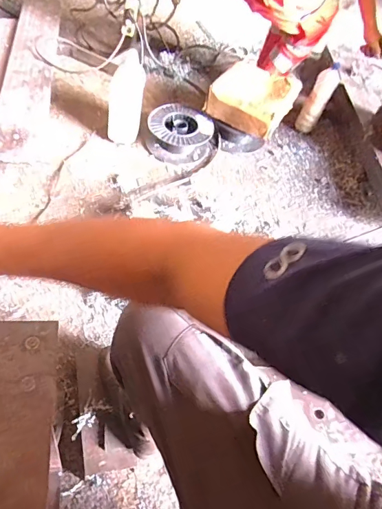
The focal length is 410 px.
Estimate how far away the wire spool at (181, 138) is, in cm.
165.9
